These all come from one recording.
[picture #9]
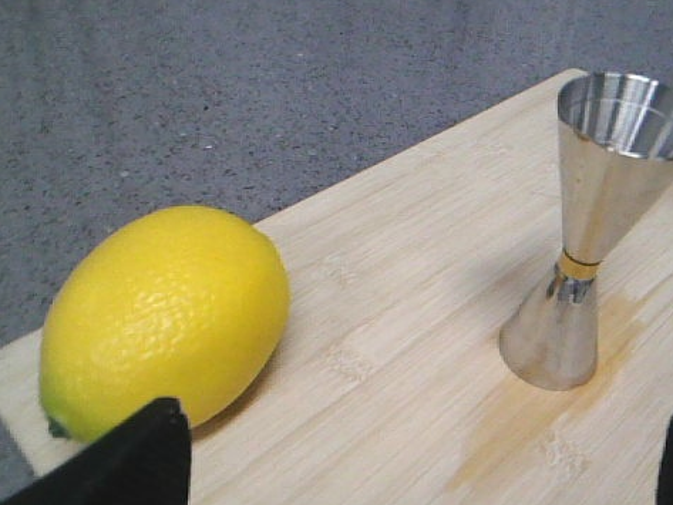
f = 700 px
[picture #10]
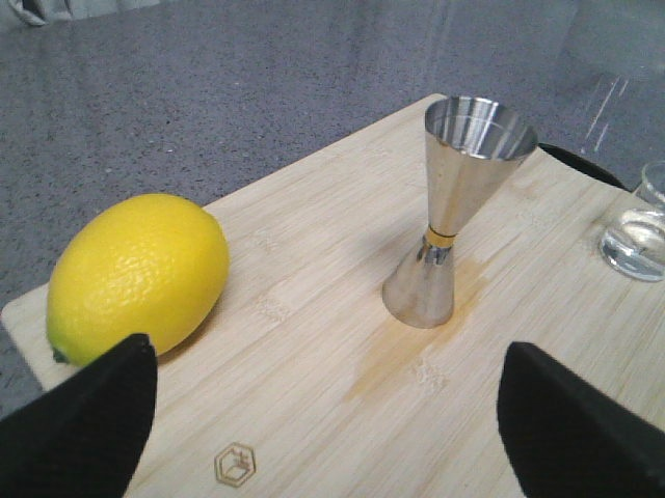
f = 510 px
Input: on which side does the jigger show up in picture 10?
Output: Right.
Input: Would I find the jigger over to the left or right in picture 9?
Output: Right.
